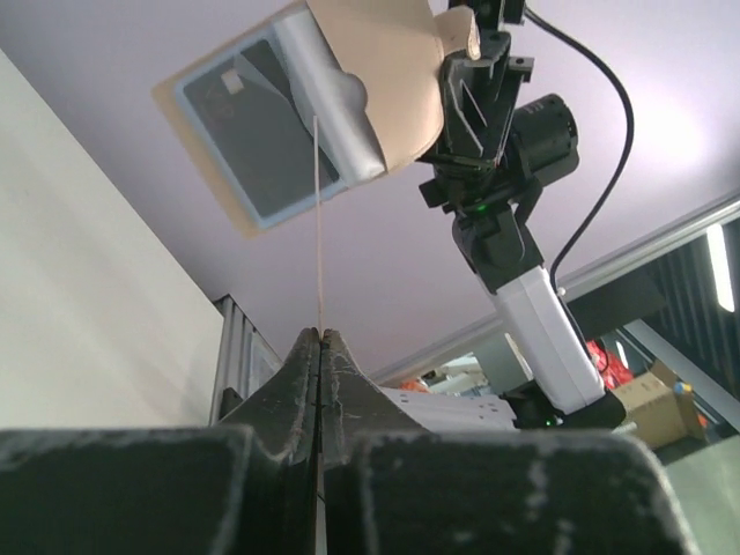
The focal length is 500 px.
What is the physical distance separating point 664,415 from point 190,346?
4424mm

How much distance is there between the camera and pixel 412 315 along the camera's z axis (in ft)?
2.963

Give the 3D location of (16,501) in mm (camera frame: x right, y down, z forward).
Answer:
(-22, 14, 29)

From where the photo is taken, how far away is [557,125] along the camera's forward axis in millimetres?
437

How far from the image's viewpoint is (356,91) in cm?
25.4

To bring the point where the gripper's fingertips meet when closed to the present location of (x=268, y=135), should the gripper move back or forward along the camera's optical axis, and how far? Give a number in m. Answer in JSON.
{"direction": "forward", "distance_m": 0.109}

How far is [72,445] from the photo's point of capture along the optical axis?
0.031 meters

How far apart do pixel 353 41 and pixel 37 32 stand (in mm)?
546

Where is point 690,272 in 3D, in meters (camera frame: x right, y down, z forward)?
(2.505, -0.040, 4.110)

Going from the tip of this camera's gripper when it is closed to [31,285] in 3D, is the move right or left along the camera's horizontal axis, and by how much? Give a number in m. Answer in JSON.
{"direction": "left", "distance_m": 0.274}

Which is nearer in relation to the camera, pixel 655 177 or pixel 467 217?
pixel 467 217

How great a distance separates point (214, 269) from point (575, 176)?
1.957 feet

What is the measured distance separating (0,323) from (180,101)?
0.241 metres

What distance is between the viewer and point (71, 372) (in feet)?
1.287

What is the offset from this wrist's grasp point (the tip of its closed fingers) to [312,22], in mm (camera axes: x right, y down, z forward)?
(-13, -140, 87)

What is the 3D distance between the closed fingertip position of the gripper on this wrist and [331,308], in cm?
71.6

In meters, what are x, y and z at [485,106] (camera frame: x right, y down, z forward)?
(0.082, -0.123, 0.366)

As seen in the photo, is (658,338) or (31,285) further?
(658,338)

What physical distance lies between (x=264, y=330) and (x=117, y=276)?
358mm

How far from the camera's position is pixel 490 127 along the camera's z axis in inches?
14.28

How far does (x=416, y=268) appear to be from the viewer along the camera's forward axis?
857 mm

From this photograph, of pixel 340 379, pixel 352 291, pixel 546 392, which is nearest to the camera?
pixel 340 379

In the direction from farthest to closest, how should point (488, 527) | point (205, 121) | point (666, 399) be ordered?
1. point (666, 399)
2. point (205, 121)
3. point (488, 527)

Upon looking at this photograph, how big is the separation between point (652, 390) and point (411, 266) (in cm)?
402.1

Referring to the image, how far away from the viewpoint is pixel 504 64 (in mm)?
367

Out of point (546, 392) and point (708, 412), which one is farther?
point (708, 412)

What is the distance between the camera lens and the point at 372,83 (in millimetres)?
257
